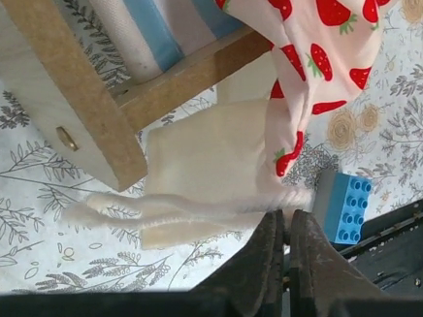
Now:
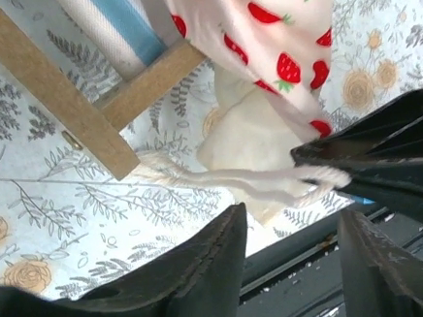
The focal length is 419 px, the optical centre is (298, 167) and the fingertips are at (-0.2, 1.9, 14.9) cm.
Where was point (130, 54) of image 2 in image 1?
[148, 57]
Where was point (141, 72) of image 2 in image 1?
[156, 77]
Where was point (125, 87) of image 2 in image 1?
[139, 91]
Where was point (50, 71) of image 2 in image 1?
[80, 61]
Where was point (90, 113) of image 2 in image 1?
[113, 115]
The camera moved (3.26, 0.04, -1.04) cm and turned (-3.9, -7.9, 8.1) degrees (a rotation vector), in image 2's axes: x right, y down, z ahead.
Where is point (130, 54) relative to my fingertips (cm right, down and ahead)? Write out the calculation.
Same point in image 1: (148, 57)
Lens distortion: small
Without the rotation = (148, 57) rotated by (3.9, 7.9, -8.1) degrees = (193, 49)
Shift in x = 193 - 130 = 63 px
Pixels from centre = 193 - 298 = -105 px
Depth = (focal length * move right - pixels from centre * move ahead) / shift = (419 * 3.26 - (-105) * (-1.04)) / 63 = (1365.94 - 109.2) / 63 = 1256.74 / 63 = 19.9 cm
Right of the camera = (x - centre x) * depth / focal length = (130 - 298) * 19.9 / 419 = -8.0 cm
Down from the camera = (y - centre y) * depth / focal length = (54 - 167) * 19.9 / 419 = -5.4 cm
From the fingertips = (right, down, depth) - fingertips = (-8.0, -5.4, 19.9) - (-0.2, 1.9, 14.9) = (-7.8, -7.3, 5.0) cm
Would the fingertips close on that exact spot? no
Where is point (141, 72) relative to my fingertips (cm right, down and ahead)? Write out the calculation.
Same point in image 1: (156, 77)
Lens distortion: small
Without the rotation = (156, 77) rotated by (3.9, 7.9, -8.1) degrees = (203, 67)
Shift in x = 203 - 141 = 62 px
Pixels from centre = 203 - 298 = -95 px
Depth = (focal length * move right - pixels from centre * move ahead) / shift = (419 * 3.26 - (-95) * (-1.04)) / 62 = (1365.94 - 98.8) / 62 = 1267.14 / 62 = 20.4 cm
Right of the camera = (x - centre x) * depth / focal length = (141 - 298) * 20.4 / 419 = -7.6 cm
Down from the camera = (y - centre y) * depth / focal length = (72 - 167) * 20.4 / 419 = -4.6 cm
From the fingertips = (right, down, depth) - fingertips = (-7.6, -4.6, 20.4) - (-0.2, 1.9, 14.9) = (-7.4, -6.5, 5.5) cm
Would the fingertips close on that exact spot? no
